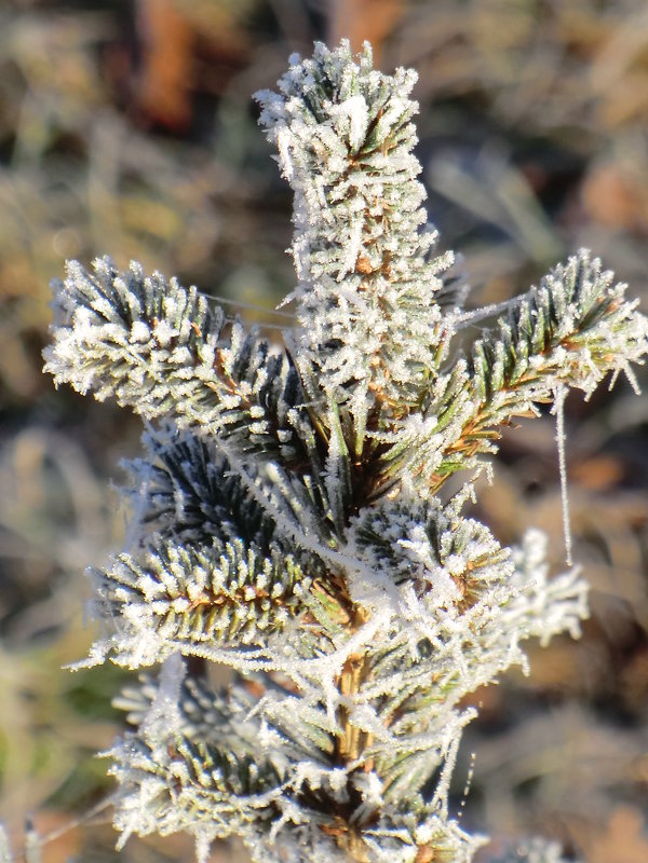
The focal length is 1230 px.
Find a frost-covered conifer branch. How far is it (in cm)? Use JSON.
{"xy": [358, 230], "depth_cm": 23.2}
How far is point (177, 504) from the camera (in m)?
0.285
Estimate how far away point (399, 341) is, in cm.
24.8
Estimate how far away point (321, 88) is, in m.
0.228
